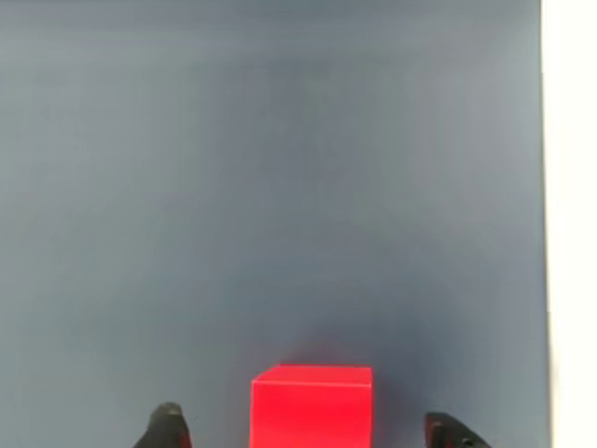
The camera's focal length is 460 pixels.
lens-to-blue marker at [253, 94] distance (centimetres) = Can't see any blue marker
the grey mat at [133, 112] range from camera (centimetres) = 20.4
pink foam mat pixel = Pink foam mat not visible
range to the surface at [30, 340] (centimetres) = 19.5
